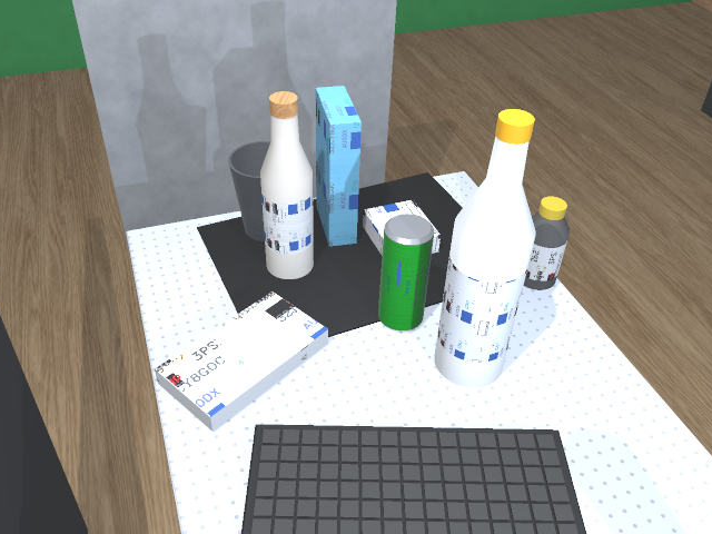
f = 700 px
Q1. the depth at the bottle located at column 487, row 263 (metres)?
A1. approx. 0.645 m

Q2. Camera-wise, the box located at column 337, row 164 or the keyboard located at column 408, row 481, which is closer?
A2. the keyboard

Q3. Do you think the can located at column 405, row 272 or point column 389, row 62 is closer to the camera?
A3. the can located at column 405, row 272

Q4. Is point column 178, row 170 or is point column 574, row 495 the farther one from the camera?
A4. point column 178, row 170

Q5. Say the depth of point column 142, row 476. Answer in metres.
A5. approx. 1.429 m

